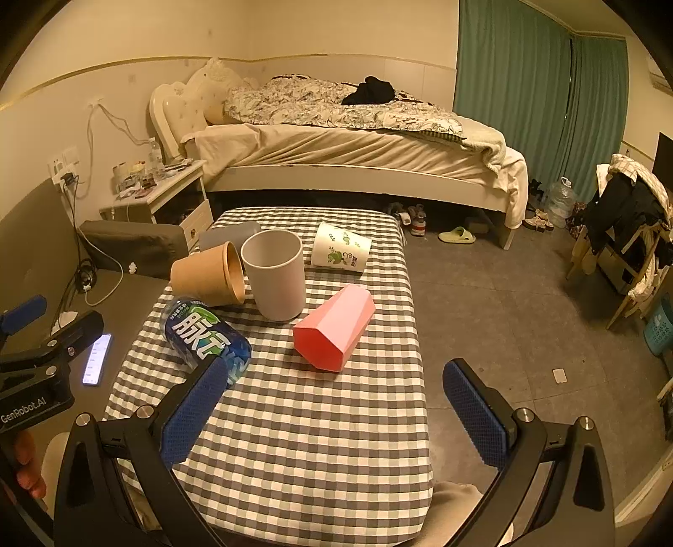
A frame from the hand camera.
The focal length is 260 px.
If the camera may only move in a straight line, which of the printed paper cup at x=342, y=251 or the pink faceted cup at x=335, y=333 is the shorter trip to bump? the pink faceted cup
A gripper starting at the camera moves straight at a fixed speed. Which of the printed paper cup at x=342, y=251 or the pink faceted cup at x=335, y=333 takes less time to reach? the pink faceted cup
